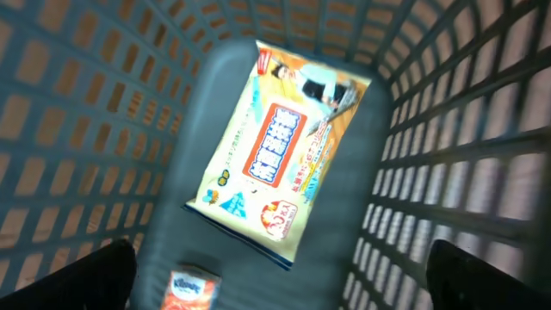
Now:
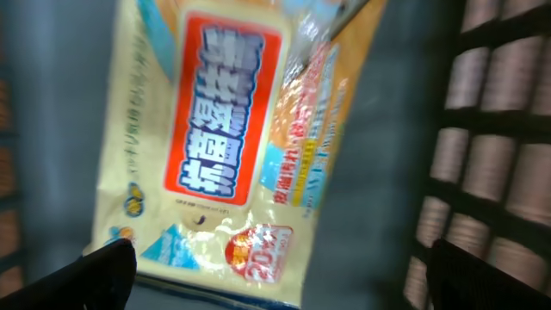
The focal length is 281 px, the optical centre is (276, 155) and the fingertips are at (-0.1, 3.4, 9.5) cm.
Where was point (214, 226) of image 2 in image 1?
[260, 196]
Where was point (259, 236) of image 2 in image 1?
[280, 206]
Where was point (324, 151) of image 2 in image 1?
[318, 170]
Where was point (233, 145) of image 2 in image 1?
[278, 158]
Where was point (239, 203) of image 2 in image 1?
[274, 186]
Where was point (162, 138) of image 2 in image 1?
[246, 149]
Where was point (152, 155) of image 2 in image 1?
[239, 157]
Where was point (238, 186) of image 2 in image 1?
[275, 178]
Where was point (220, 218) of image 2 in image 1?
[264, 192]
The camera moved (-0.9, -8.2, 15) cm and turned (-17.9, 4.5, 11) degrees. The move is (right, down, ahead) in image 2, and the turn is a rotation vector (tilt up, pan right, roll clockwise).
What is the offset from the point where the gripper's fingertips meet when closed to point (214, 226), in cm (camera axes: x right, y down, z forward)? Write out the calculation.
Same point in image 1: (260, 196)
Lens distortion: small
Corrected for the turn = (260, 196) rotated by (17.9, -4.5, -11) degrees = (237, 112)
Parallax in y = 112 - 226 = -114 px
Pixels from centre = 112 - 155 = -43 px
Depth = (focal length × move down - pixels from centre × move ahead) / parallax = (281 × (-8.2) - (-43) × 15) / (-114) = (-2304.2 - (-645)) / (-114) = -1659.2 / (-114) = 14.6 cm
Right of the camera = (x - centre x) × depth / focal length = (214 - 276) × 14.6 / 281 = -3.2 cm
Down from the camera = (y - centre y) × depth / focal length = (226 - 155) × 14.6 / 281 = 3.7 cm
From the fingertips = (right, down, depth) - fingertips = (-3.2, 3.7, 14.6) - (-0.1, 3.4, 9.5) = (-3.1, 0.3, 5.1) cm
Between the fingers? no
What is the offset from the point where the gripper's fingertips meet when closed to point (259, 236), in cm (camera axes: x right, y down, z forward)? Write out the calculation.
Same point in image 1: (280, 206)
Lens distortion: small
Corrected for the turn = (280, 206) rotated by (17.9, -4.5, -11) degrees = (259, 118)
Parallax in y = 118 - 236 = -118 px
Pixels from centre = 118 - 155 = -37 px
Depth = (focal length × move down - pixels from centre × move ahead) / parallax = (281 × (-8.2) - (-37) × 15) / (-118) = (-2304.2 - (-555)) / (-118) = -1749.2 / (-118) = 14.8 cm
Right of the camera = (x - centre x) × depth / focal length = (259 - 276) × 14.8 / 281 = -0.9 cm
Down from the camera = (y - centre y) × depth / focal length = (236 - 155) × 14.8 / 281 = 4.3 cm
From the fingertips = (right, down, depth) - fingertips = (-0.9, 4.3, 14.8) - (-0.1, 3.4, 9.5) = (-0.8, 0.9, 5.3) cm
Between the fingers? no
